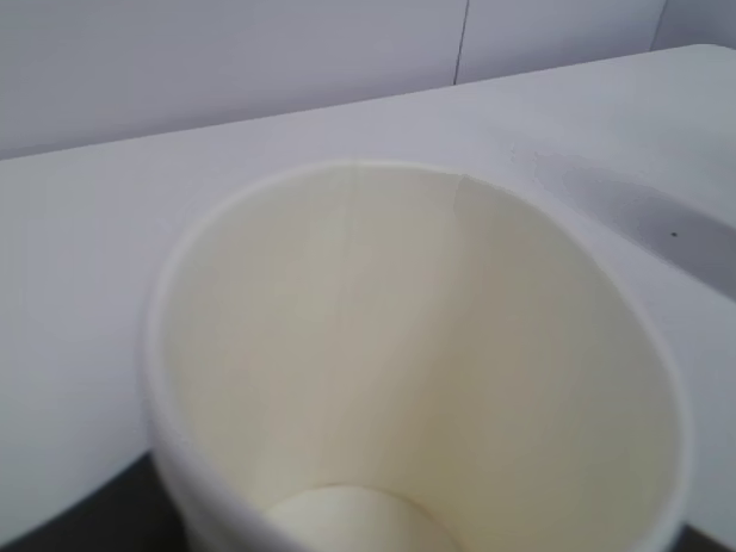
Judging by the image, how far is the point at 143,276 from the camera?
0.725 ft

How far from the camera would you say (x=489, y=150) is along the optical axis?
349 millimetres

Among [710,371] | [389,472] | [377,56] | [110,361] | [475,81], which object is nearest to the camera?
[389,472]

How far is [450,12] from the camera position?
42.3 centimetres

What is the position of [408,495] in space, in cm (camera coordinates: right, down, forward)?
(1.0, 5.5, 15.1)

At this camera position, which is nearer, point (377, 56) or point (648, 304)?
point (648, 304)

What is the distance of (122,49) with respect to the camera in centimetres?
30.0

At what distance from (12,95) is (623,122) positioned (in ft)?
1.228

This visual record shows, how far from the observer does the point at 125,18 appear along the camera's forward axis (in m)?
0.294

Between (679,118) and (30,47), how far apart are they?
41.5 cm

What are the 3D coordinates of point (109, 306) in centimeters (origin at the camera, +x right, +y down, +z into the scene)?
(-9.0, 1.1, 20.5)

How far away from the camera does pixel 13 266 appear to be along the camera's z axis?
21.8 cm

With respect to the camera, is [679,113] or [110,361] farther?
[679,113]

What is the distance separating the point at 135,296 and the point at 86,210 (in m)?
0.067

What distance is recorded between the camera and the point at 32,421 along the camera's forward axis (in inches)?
6.46

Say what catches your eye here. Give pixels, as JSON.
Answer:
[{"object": "paper cup", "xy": [422, 371]}]

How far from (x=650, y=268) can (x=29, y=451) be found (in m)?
0.242

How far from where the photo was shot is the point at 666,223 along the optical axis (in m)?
0.296
